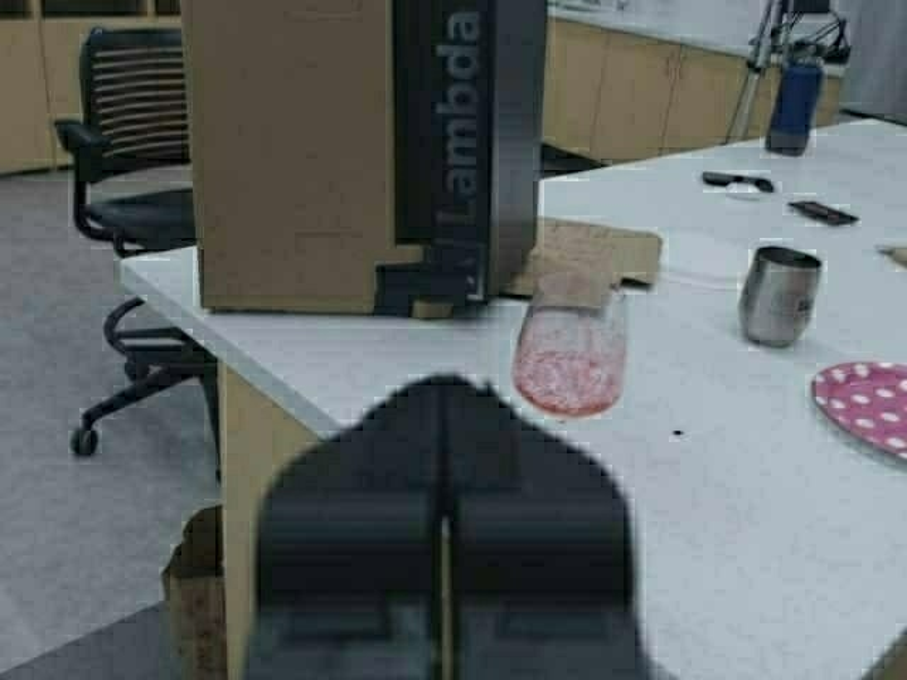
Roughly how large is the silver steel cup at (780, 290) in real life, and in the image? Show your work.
Physical span ≈ 11.7 cm
Opposite edges: (768, 345), (789, 250)
Span in pixels = √((789 - 768)² + (345 - 250)²) = 97 px
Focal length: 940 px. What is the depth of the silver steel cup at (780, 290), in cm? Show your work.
Depth = focal length × physical span / span in pixels = 940 × 11.7 / 97 = 113.4 cm
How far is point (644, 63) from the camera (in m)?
4.485
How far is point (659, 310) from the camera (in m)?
1.165
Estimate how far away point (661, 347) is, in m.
1.072
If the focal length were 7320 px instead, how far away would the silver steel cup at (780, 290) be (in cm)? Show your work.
Depth = focal length × physical span / span in pixels = 7320 × 11.7 / 97 = 882.9 cm
